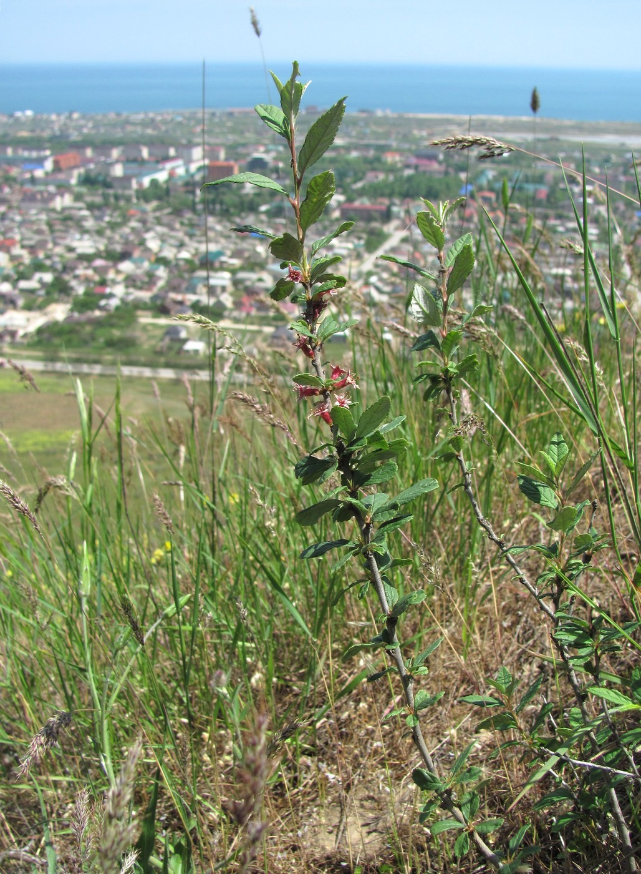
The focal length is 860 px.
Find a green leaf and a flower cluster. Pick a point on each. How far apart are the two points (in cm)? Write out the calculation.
Green leaf: at (250, 181), depth ≈ 34.1 cm
Flower cluster: at (326, 391), depth ≈ 35.5 cm
Difference across the image ≈ 8.7 cm
Depth difference = 35.5 − 34.1 = 1.4 cm
Distance = √(difference across the image² + depth difference²) = √(8.7² + 1.4²) = 8.8 cm
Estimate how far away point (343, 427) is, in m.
0.342
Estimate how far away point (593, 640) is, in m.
0.379
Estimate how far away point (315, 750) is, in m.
0.518
